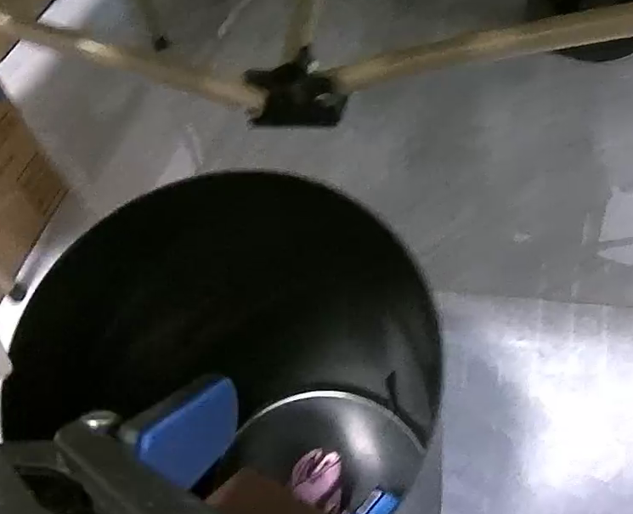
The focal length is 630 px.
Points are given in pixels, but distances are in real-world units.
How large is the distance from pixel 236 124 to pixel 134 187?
0.482 feet

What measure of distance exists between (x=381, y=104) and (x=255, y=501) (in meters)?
0.49

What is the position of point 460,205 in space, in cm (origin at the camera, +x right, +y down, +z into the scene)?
(14.8, -5.3, 63.8)

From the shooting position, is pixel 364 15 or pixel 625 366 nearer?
pixel 625 366

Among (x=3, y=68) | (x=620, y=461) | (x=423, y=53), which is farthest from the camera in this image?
(x=3, y=68)

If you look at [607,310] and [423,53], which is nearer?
[423,53]

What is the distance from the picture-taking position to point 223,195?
0.34m

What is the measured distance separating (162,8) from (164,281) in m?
0.73

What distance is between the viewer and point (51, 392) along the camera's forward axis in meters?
0.32

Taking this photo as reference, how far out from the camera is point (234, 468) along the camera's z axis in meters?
0.53

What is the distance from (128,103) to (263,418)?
1.651 ft

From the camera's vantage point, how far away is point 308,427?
53.2 cm

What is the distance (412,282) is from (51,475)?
0.23 metres

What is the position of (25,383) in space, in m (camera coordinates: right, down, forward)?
(-0.155, 0.066, 0.303)

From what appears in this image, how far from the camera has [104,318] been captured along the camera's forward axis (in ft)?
1.18

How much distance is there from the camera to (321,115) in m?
0.30

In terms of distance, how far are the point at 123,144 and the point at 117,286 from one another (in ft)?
1.57

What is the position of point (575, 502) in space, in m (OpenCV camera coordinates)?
(0.202, 0.204, 0.456)

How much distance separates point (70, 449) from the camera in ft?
0.28

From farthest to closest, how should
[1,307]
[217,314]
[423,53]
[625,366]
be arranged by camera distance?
[1,307] → [625,366] → [217,314] → [423,53]

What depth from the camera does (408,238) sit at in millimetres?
629

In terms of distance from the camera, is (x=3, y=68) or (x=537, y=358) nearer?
(x=537, y=358)

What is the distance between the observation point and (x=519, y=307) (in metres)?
0.56
